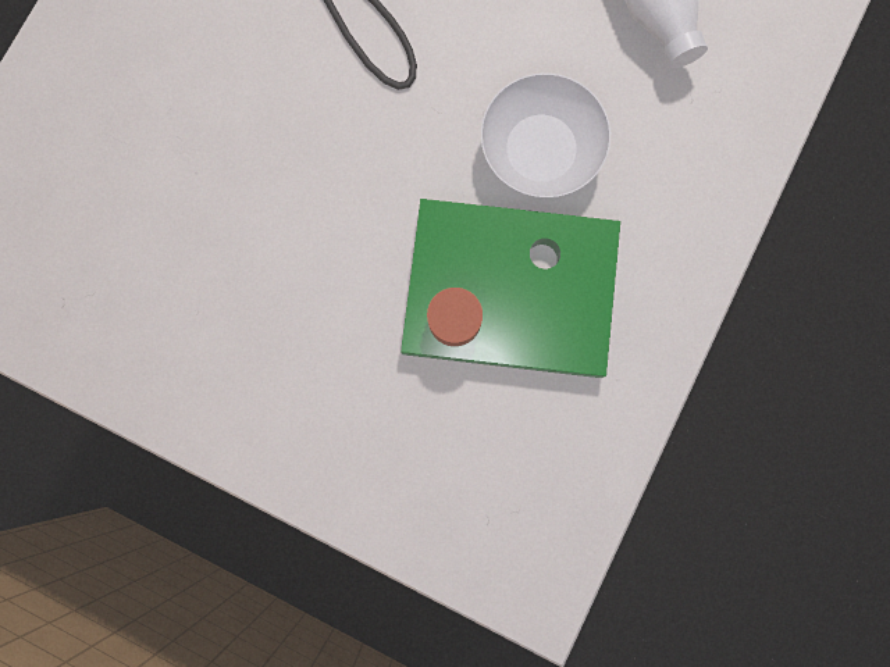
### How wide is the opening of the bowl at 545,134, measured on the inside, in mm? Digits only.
96

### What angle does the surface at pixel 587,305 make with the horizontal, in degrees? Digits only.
0

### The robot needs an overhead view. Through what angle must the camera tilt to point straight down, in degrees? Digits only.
7

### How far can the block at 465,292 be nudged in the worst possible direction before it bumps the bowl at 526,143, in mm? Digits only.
12

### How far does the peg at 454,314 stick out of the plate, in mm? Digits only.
28

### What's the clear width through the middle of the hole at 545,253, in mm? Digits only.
24

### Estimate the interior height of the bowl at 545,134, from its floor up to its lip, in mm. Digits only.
27

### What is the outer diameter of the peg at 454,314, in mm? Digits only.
40

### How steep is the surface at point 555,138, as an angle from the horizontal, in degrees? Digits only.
0

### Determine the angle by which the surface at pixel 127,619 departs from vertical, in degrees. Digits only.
0

